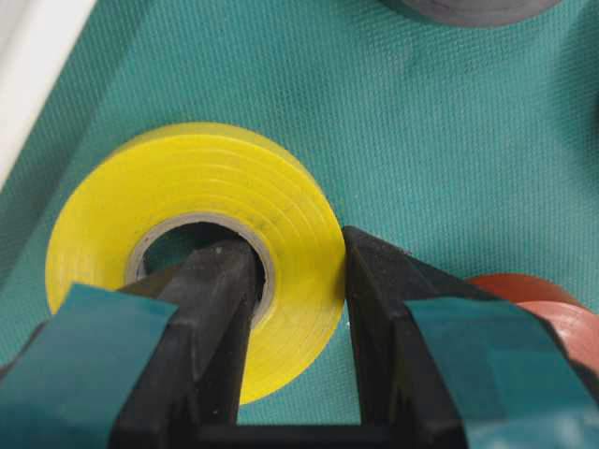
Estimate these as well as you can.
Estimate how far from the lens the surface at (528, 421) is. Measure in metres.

0.067 m

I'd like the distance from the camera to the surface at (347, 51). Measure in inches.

5.9 in

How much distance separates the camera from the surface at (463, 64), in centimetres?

15.4 cm

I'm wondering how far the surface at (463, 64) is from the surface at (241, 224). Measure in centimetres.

7.2 cm

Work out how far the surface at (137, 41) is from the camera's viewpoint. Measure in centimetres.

14.2 cm

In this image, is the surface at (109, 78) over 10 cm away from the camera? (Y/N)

Y

